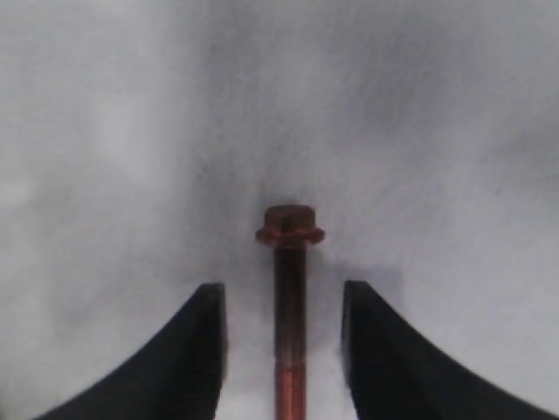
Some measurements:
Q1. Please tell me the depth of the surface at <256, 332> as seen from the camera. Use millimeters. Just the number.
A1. 147

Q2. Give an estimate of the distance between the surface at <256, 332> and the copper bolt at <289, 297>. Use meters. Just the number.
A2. 0.023

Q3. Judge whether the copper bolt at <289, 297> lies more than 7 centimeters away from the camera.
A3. Yes.

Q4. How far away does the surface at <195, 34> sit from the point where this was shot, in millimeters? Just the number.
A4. 141

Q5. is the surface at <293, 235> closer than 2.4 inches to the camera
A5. No.

